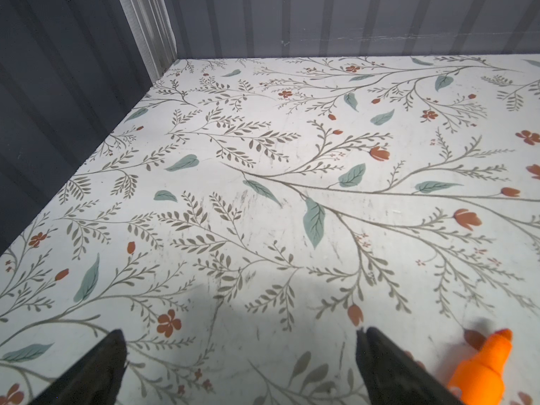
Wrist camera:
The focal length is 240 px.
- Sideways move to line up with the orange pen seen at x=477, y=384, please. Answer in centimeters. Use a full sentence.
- Seen from the wrist camera, the orange pen seen at x=477, y=384 is offset from the fingertips by 10 centimeters right.
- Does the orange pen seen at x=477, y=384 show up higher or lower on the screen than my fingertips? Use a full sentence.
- In the photo, the orange pen seen at x=477, y=384 appears lower than the fingertips.
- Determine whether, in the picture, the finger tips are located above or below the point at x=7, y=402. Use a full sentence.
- The finger tips appear above the point at x=7, y=402 in the picture.
